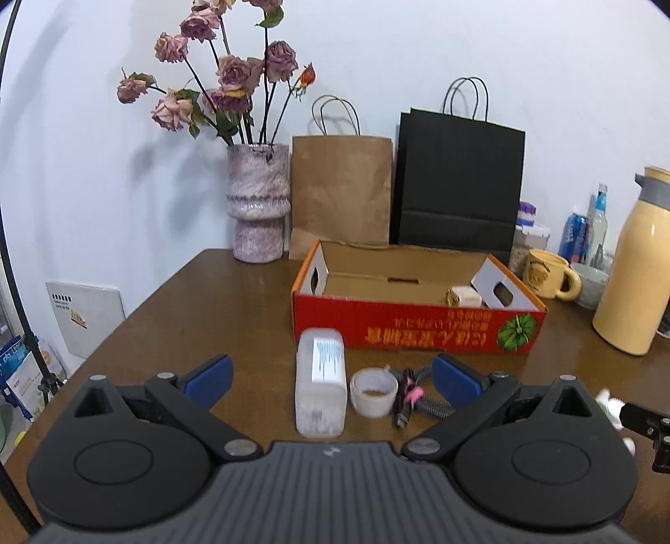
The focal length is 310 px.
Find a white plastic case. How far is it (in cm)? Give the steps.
Pixel: (320, 375)
Opposite edges: (295, 382), (346, 383)
Size in pixels = √((346 - 295)² + (383 - 382)²) = 51 px
True size ≈ 4.0 cm
Distance from the camera = focal length × true size / size in pixels = 310 × 4.0 / 51 = 24.3 cm
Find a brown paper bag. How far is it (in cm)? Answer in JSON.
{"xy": [341, 193], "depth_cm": 61.0}
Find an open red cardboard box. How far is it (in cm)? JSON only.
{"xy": [415, 329], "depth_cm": 35.6}
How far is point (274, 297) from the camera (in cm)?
49.5
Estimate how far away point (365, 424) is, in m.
0.266
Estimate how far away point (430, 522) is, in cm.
3.8
